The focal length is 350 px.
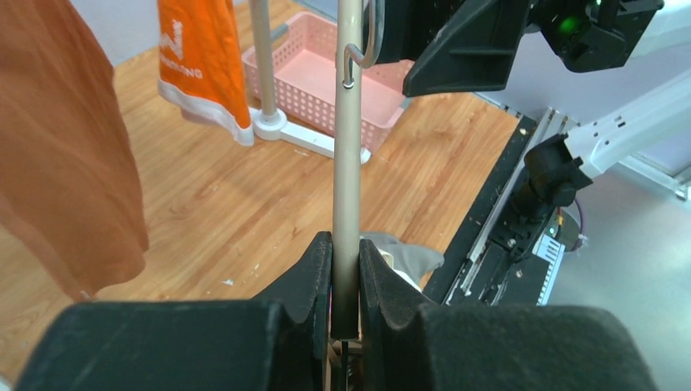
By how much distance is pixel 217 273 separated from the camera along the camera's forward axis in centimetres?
48.4

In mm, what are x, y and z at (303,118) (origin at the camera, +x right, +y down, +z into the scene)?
(-88, -148, 647)

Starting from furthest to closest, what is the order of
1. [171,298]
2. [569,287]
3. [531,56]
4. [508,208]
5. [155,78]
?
[531,56], [155,78], [508,208], [569,287], [171,298]

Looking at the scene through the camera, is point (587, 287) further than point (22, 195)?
Yes

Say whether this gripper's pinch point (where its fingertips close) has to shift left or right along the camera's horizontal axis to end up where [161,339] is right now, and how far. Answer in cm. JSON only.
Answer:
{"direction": "left", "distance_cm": 1.7}

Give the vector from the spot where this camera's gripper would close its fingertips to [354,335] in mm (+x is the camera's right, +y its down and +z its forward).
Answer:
(1, 26, -35)

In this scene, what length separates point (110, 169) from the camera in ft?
0.927

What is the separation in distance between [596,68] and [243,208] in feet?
1.550

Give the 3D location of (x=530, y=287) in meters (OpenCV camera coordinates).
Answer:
(0.274, 0.135, 0.535)

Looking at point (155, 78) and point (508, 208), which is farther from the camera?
point (155, 78)

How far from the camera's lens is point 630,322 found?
0.528 meters

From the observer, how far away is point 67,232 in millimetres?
206

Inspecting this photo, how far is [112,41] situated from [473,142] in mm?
714

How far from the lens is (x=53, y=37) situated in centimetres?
26.3

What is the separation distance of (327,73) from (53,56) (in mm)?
545

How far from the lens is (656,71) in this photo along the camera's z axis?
64.3 centimetres

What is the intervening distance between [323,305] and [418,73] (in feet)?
0.512

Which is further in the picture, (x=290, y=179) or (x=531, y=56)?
(x=531, y=56)

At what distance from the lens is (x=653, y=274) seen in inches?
22.95

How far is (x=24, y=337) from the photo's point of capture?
16.12 inches

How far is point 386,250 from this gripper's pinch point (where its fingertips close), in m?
0.379

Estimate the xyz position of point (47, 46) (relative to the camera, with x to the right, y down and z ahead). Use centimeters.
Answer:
(-21.6, -10.9, 24.7)

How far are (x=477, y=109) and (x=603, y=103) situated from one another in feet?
0.843

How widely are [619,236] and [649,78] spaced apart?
307 millimetres

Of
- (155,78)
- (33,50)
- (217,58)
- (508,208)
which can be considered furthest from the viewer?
(155,78)

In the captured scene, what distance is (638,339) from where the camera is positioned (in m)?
0.515

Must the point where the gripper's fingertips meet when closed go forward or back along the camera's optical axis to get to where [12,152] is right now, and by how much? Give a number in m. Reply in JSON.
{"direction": "forward", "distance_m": 0.029}
